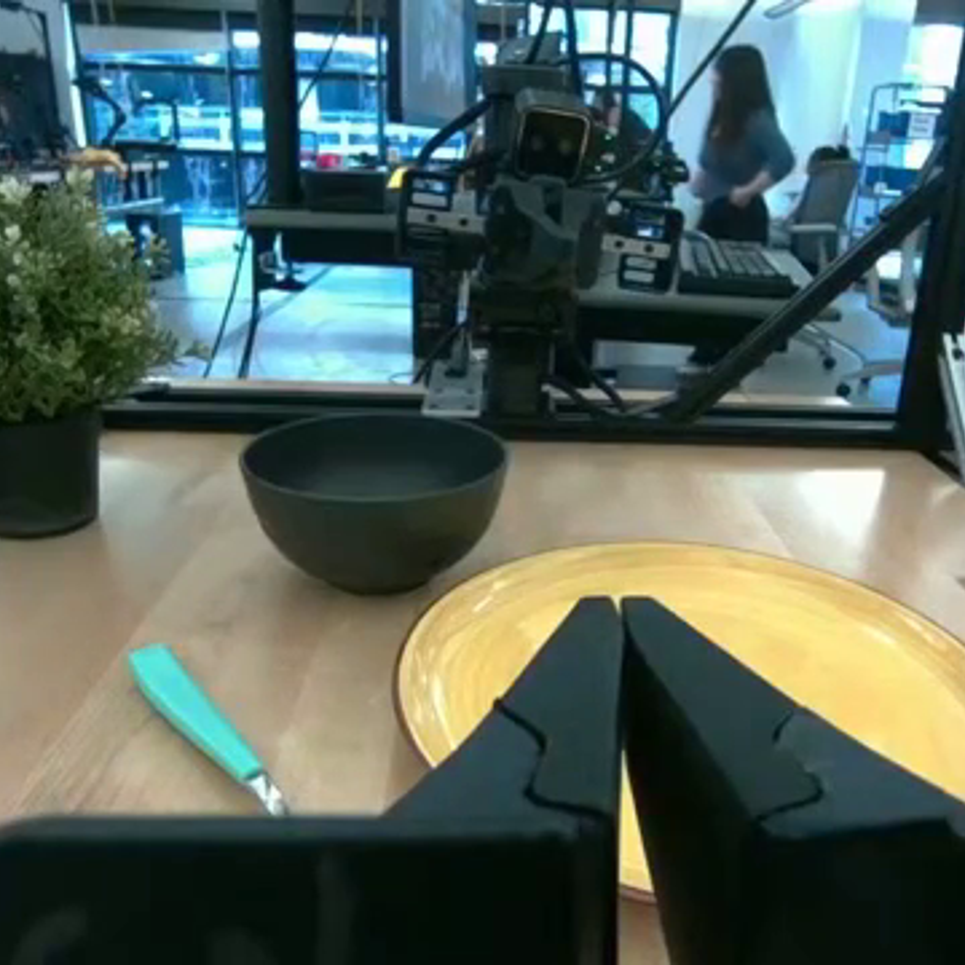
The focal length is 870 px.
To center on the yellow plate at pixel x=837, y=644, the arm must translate right.
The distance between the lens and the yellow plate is 438 millimeters.
